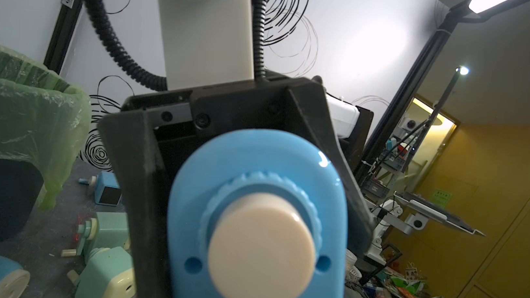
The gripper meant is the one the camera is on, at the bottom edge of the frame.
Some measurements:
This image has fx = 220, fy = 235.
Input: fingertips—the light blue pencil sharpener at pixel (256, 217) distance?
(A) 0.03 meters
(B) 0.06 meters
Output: (B) 0.06 meters
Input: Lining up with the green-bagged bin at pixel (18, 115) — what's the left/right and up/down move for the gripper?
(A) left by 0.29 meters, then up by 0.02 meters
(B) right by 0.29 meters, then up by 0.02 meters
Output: (A) left by 0.29 meters, then up by 0.02 meters
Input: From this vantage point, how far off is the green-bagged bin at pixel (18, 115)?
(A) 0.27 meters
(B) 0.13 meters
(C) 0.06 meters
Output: (A) 0.27 meters
